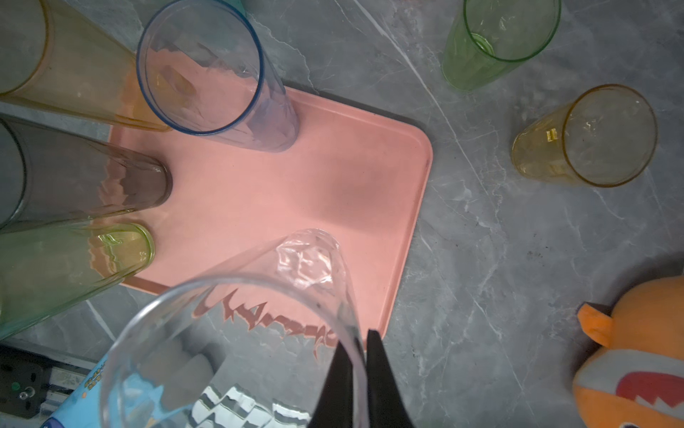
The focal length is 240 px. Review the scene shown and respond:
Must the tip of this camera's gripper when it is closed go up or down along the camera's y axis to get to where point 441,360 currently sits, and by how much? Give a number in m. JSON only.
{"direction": "down", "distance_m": 0.135}

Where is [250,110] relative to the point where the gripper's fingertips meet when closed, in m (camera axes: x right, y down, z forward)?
(-0.069, -0.110, 0.062)

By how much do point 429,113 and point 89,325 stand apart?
1.643 feet

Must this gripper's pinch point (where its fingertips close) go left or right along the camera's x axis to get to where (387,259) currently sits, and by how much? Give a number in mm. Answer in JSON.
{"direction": "right", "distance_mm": 39}

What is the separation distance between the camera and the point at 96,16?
0.29 metres

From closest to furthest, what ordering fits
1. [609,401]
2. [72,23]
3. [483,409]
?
[72,23] < [609,401] < [483,409]

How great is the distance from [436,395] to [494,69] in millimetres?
362

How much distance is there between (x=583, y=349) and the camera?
0.31 m

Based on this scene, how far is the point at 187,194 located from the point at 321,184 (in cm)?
16.9

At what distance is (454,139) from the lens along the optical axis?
0.980ft

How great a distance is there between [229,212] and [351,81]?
21.6 centimetres

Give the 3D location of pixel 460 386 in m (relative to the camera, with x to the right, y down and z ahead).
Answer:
(0.133, 0.220, 0.312)

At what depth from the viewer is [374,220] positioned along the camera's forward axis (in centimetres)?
30.0

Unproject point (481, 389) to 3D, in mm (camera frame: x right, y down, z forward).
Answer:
(160, 223, 312)

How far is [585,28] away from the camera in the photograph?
29.2 cm

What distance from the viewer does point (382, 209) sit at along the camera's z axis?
299mm

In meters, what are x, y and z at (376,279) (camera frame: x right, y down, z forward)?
(0.024, 0.086, 0.303)

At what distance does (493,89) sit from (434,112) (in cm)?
7.7

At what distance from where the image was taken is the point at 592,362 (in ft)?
0.92

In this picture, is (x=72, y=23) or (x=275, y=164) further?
(x=275, y=164)

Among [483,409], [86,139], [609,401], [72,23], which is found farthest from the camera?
[483,409]

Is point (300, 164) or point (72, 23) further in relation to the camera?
point (300, 164)

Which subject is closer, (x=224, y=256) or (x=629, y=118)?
(x=629, y=118)

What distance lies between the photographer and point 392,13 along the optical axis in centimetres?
29.2

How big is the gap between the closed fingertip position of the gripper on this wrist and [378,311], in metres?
0.23

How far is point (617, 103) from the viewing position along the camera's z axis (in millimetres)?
219

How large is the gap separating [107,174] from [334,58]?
0.26 metres
